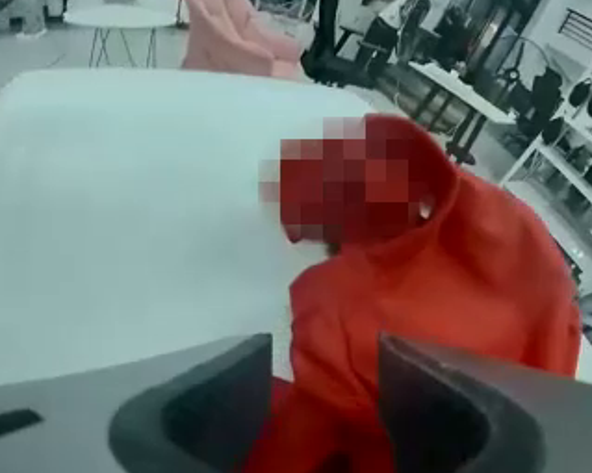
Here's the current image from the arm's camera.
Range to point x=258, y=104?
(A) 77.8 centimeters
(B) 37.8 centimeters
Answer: (B)
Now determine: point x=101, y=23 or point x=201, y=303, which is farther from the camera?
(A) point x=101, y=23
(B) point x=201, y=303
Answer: (A)
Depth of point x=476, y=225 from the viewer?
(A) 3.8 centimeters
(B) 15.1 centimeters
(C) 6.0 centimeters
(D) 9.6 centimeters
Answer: (B)
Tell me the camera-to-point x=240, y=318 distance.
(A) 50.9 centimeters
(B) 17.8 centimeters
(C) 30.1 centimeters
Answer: (B)
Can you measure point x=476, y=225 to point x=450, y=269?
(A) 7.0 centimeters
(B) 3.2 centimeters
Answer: (B)
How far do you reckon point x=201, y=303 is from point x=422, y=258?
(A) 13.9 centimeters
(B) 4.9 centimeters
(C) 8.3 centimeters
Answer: (A)
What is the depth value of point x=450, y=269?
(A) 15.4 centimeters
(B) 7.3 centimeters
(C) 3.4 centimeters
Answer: (A)
